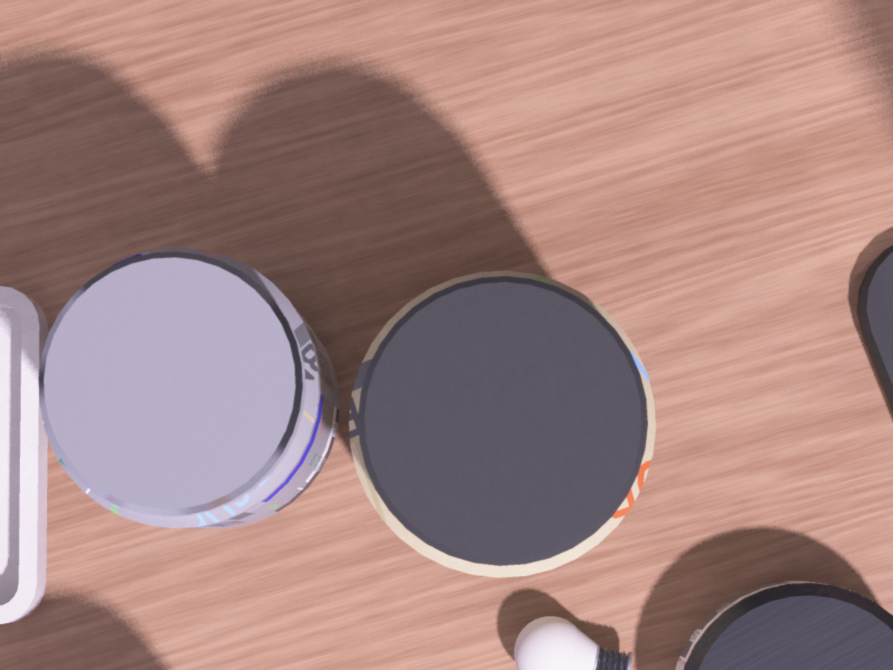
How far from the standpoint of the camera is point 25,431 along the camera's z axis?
0.770 m

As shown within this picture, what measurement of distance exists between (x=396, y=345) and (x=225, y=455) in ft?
0.190

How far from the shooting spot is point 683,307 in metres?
0.788

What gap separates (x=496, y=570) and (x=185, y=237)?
0.194 meters

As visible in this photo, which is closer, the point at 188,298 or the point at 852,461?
the point at 188,298

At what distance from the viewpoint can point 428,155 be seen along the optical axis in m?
0.794

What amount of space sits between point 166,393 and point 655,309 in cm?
20.2

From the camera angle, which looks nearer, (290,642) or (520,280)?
(520,280)

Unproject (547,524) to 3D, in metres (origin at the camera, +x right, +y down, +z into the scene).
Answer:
(0.028, 0.053, 0.647)

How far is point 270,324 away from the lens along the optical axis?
2.161ft

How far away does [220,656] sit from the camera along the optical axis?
0.780m

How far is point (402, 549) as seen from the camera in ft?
2.566

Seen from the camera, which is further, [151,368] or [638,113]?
[638,113]

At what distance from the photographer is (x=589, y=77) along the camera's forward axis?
2.609 feet

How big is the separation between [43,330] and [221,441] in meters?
0.148

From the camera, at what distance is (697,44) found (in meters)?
0.796

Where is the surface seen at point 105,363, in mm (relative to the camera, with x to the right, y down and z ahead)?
(-97, 8, 658)

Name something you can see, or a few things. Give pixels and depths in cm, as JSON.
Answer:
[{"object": "jar", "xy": [187, 391], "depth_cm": 65.7}]
